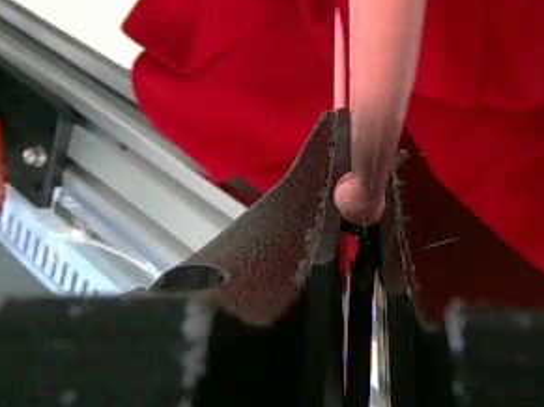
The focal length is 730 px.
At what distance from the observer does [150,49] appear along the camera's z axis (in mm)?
359

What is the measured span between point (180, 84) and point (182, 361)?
1.044ft

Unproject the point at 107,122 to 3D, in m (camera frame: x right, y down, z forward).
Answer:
(-0.090, -0.046, 0.419)

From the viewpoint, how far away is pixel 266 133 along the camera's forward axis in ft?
1.064

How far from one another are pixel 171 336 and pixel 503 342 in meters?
0.017

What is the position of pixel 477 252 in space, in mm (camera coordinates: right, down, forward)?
(24, 6, 84)

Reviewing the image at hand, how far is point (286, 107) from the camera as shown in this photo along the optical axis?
31.9 centimetres

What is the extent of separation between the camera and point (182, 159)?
0.380m

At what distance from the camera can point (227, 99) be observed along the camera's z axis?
332mm

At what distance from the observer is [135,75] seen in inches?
14.47

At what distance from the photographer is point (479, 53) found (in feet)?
0.813

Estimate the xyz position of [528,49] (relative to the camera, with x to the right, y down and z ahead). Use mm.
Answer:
(89, -53, 241)

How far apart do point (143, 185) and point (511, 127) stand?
220 millimetres

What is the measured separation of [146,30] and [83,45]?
3.64 inches

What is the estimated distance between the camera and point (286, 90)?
1.046 ft

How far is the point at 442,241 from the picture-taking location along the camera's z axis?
8.9 centimetres
